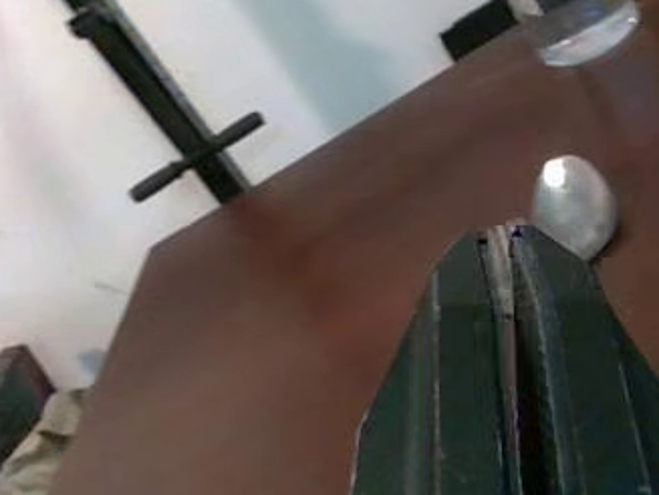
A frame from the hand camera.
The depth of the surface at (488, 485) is 6.7 cm.
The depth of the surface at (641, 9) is 51.8 cm.
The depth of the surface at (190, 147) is 130.5 cm.
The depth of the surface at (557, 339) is 7.8 cm.
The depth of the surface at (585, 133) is 42.9 cm.
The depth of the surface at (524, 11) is 49.8 cm.
